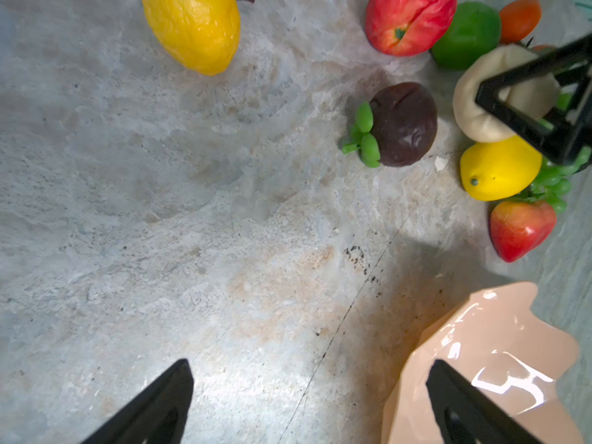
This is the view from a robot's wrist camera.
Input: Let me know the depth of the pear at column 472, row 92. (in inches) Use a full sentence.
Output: The pear at column 472, row 92 appears at a camera distance of 7.6 in.
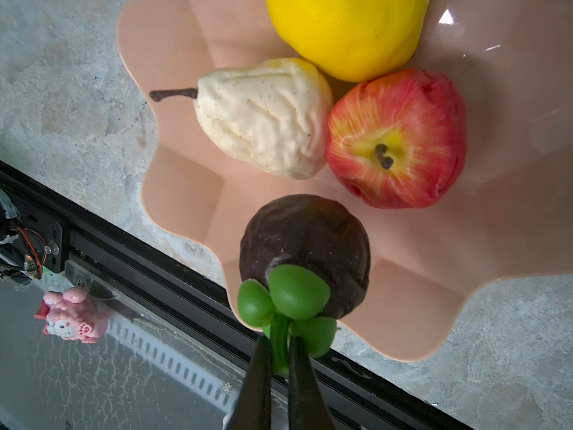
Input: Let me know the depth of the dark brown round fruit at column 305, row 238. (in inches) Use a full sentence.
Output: The dark brown round fruit at column 305, row 238 appears at a camera distance of 3.6 in.
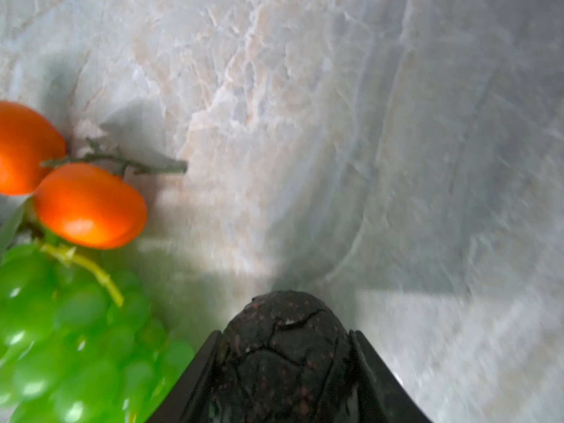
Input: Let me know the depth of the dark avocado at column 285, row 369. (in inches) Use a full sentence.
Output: The dark avocado at column 285, row 369 appears at a camera distance of 2.7 in.
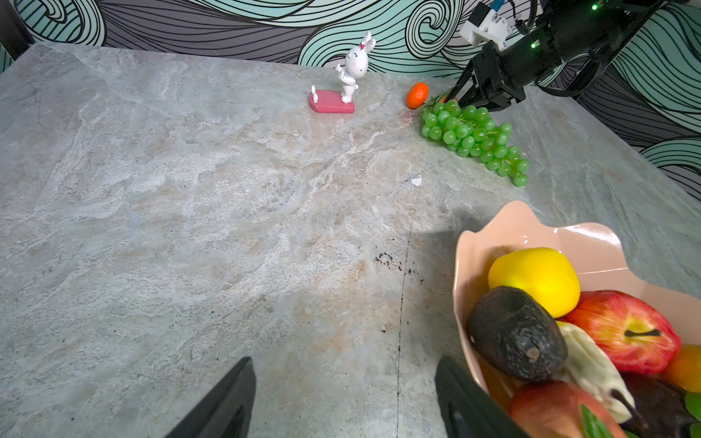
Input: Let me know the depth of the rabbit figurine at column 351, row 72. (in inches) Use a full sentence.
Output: The rabbit figurine at column 351, row 72 appears at a camera distance of 15.0 in.
